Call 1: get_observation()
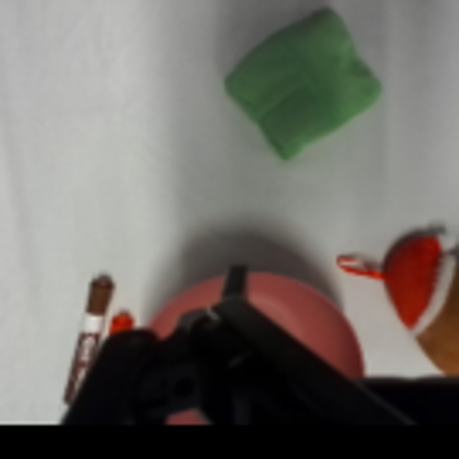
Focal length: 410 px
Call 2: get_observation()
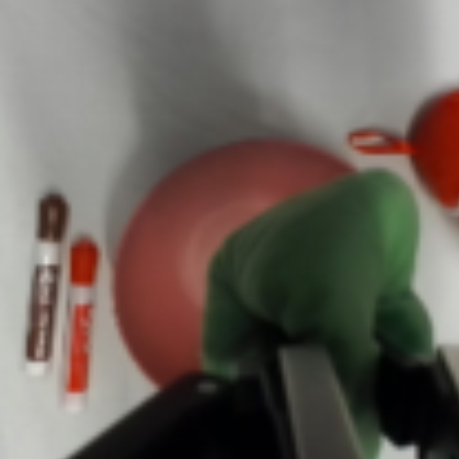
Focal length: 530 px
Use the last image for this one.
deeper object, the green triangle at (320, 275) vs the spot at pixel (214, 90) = the spot at pixel (214, 90)
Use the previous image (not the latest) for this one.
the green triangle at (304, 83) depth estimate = 27.8 centimeters
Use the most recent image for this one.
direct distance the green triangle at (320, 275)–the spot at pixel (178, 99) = 24.0 centimeters
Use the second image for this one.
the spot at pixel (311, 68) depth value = 35.0 centimeters
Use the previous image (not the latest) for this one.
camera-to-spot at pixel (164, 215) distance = 34.7 centimeters
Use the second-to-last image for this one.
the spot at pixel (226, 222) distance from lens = 34.6 centimeters
